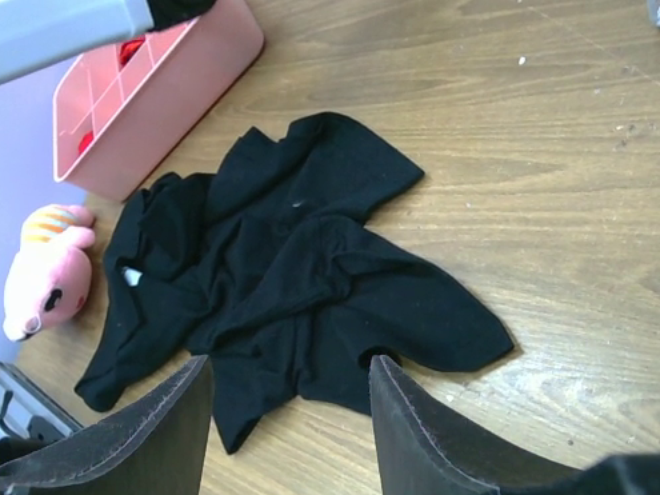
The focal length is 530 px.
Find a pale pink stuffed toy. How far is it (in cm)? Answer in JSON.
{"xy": [48, 282], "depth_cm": 59.7}
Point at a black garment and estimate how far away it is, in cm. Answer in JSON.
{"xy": [268, 279], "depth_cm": 39.9}
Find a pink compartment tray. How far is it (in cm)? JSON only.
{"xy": [135, 110], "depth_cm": 58.3}
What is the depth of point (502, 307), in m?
0.320
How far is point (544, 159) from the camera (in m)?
0.335
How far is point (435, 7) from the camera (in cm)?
44.2
